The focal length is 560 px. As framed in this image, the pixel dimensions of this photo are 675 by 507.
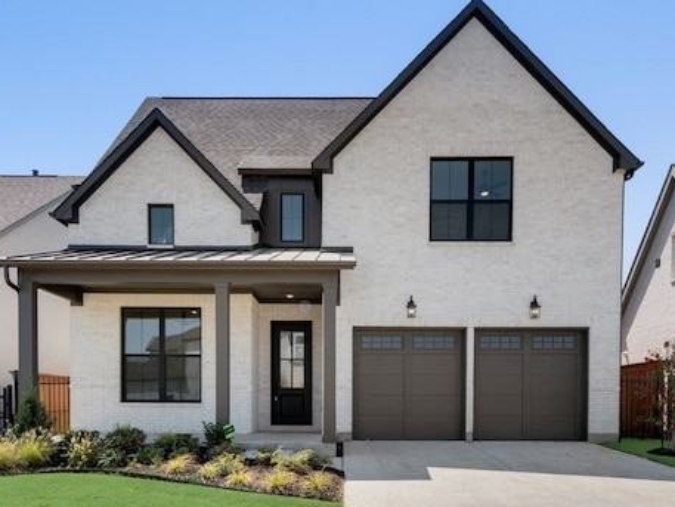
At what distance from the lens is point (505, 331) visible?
40.1ft

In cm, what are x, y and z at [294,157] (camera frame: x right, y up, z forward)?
(-107, 241, 1413)

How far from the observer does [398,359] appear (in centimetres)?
1228

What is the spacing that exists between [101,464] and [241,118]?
10.8 metres

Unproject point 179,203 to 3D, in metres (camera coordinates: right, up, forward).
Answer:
(-3.56, 1.13, 12.78)

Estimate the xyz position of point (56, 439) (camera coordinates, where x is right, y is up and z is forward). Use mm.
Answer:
(-5257, -3499, 10611)

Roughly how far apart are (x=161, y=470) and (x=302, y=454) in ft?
7.20

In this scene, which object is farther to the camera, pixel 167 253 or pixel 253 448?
pixel 167 253

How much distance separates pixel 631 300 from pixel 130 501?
750 inches

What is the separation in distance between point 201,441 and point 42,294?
7216 mm

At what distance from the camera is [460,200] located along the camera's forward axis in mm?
12288

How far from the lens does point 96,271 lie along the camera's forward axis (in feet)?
37.1

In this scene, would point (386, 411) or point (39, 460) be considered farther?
point (386, 411)

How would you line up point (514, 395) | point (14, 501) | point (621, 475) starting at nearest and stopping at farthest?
point (14, 501) → point (621, 475) → point (514, 395)

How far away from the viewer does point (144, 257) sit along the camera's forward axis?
1133 cm

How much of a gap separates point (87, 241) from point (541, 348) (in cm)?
1047

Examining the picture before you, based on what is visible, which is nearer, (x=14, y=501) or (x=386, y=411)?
(x=14, y=501)

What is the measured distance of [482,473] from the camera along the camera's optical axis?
29.3 ft

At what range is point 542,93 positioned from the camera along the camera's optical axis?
39.9 feet

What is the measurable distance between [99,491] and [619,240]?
36.0ft

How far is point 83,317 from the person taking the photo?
509 inches

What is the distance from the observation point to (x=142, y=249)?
12.7m

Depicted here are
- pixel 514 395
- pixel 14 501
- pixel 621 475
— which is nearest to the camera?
pixel 14 501
